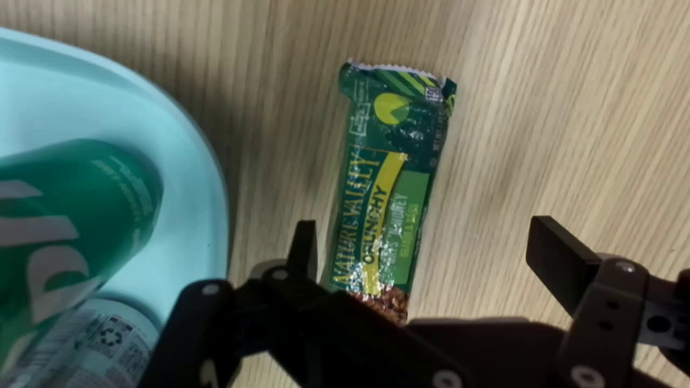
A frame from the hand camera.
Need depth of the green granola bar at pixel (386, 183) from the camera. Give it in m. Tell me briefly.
It's 0.162 m away.
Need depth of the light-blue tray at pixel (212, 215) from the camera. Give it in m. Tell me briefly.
It's 0.181 m away.
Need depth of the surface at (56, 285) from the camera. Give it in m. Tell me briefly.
It's 0.111 m away.
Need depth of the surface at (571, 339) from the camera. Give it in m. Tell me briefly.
It's 0.078 m away.
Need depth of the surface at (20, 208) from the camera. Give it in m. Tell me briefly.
It's 0.108 m away.
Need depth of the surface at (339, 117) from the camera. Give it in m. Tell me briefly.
It's 0.177 m away.
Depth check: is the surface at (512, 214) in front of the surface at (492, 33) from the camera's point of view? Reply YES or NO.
NO
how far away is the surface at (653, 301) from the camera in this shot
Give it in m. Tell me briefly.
Roughly 0.106 m.
